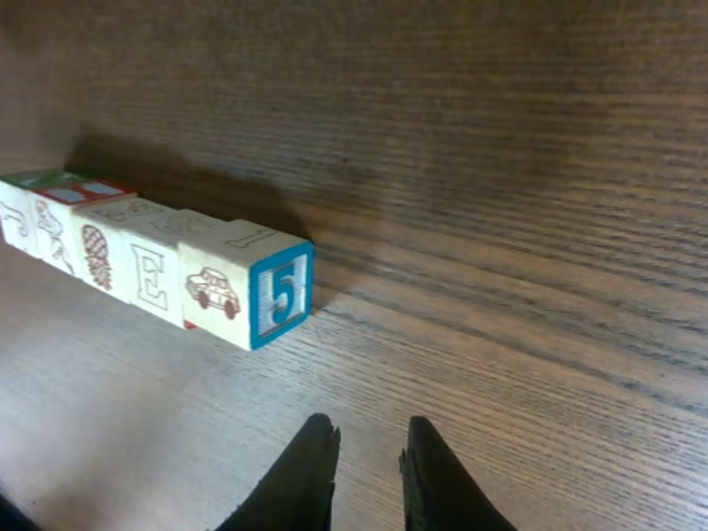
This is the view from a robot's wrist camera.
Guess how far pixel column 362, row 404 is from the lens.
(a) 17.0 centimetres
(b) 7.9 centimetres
(a) 17.0 centimetres
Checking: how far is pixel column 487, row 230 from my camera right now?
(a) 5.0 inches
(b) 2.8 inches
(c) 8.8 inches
(a) 5.0 inches
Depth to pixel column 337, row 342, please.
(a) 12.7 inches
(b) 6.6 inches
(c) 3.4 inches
(b) 6.6 inches
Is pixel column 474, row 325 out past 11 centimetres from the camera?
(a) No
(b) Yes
(b) Yes
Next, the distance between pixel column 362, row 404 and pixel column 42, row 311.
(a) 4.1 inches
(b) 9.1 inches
(b) 9.1 inches
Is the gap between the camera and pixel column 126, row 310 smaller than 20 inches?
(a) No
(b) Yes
(b) Yes
